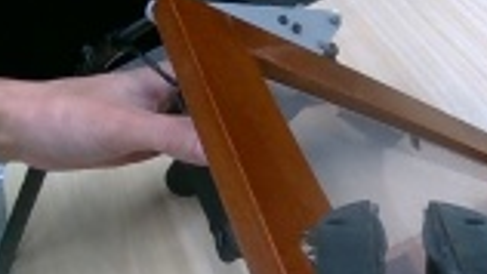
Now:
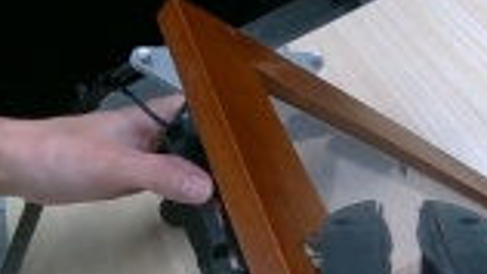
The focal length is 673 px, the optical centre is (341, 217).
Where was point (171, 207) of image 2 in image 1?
[181, 172]
